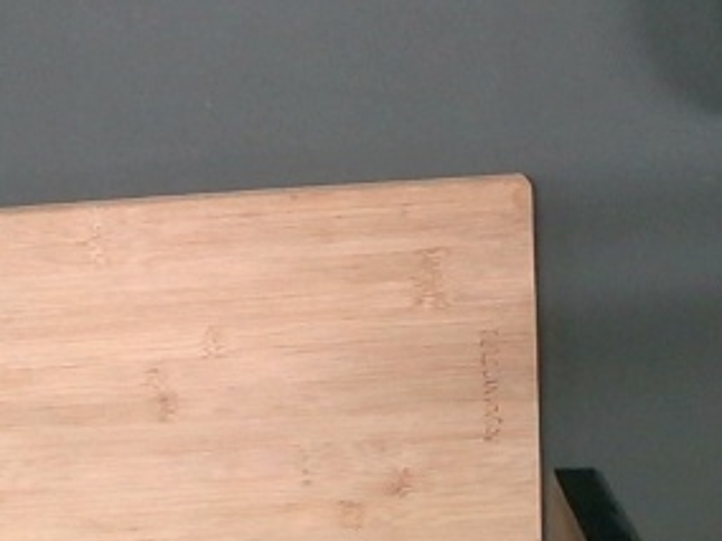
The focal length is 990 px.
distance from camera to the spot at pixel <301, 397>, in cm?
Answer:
57.0 cm
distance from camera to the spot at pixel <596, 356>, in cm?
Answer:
57.7 cm
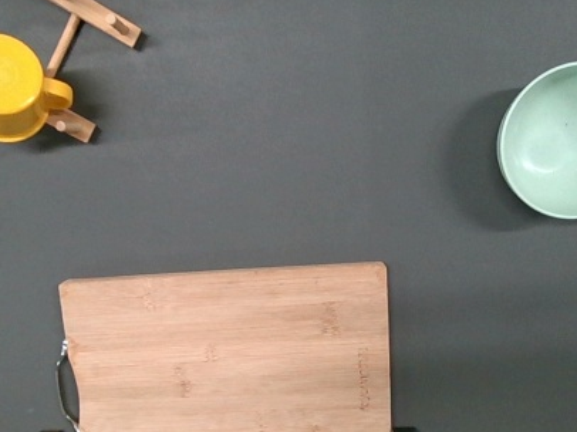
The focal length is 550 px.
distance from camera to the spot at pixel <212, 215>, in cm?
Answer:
54.9 cm
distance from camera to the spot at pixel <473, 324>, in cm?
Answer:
56.1 cm
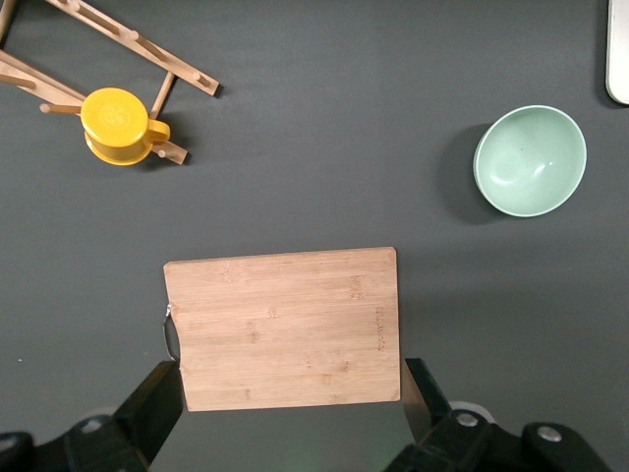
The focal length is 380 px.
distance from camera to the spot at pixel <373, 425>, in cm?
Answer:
59.8 cm
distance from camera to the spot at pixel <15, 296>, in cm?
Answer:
56.6 cm
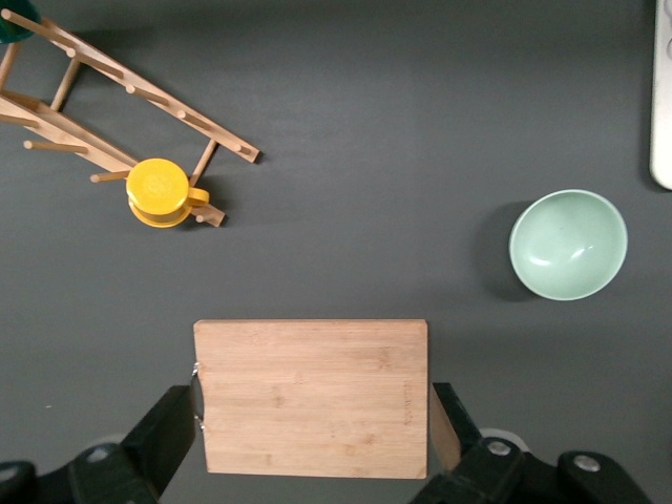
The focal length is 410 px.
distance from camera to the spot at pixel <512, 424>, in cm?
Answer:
57.8 cm
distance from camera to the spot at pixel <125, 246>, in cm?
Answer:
58.5 cm
